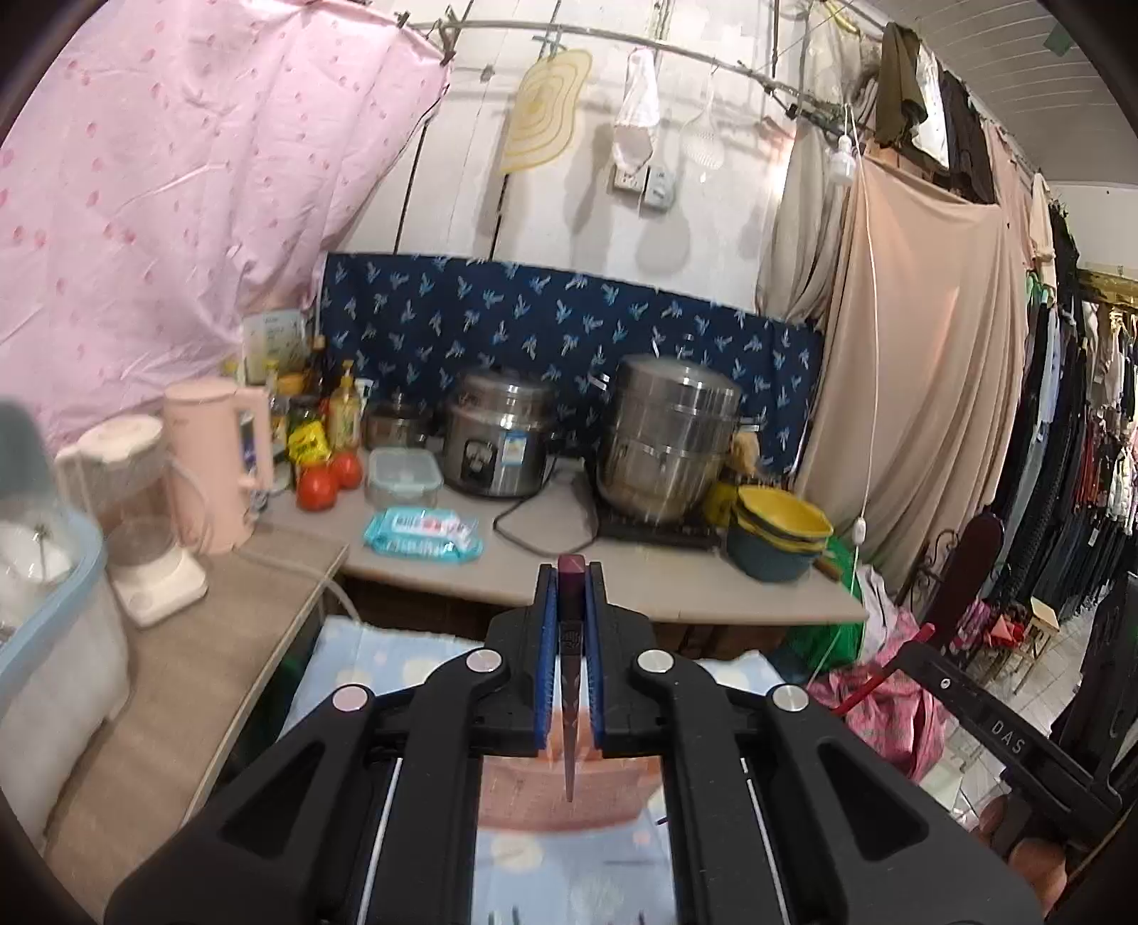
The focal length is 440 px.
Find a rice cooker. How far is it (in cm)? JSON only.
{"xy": [498, 441], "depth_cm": 88.5}
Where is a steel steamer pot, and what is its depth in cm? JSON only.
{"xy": [668, 441], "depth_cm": 83.4}
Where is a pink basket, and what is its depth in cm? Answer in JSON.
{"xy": [541, 798], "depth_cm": 29.1}
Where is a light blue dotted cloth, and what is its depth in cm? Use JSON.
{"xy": [370, 661], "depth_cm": 47.5}
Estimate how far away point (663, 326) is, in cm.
110.3
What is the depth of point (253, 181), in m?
0.587
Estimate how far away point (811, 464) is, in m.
1.121
